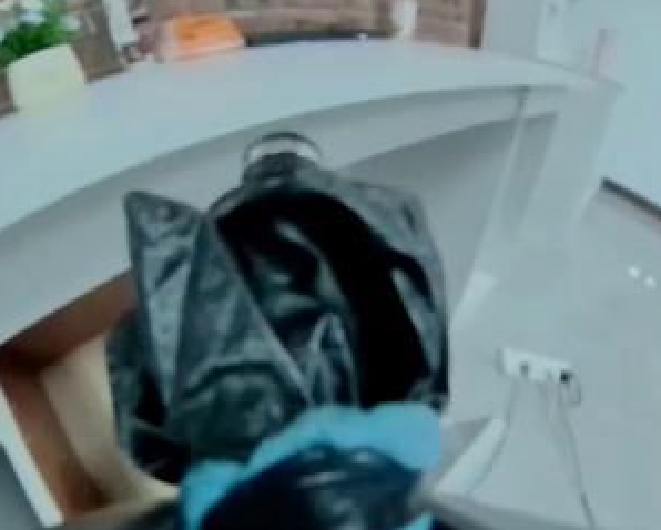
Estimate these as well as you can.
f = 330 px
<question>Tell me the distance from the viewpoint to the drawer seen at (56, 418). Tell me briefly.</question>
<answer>Its depth is about 23.2 centimeters.</answer>
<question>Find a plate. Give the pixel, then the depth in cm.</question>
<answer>I don't see any plate in this image.</answer>
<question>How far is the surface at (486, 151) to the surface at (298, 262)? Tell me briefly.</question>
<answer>Somewhere around 66.8 centimeters.</answer>
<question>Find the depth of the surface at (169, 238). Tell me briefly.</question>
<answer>The depth is 9.2 centimeters.</answer>
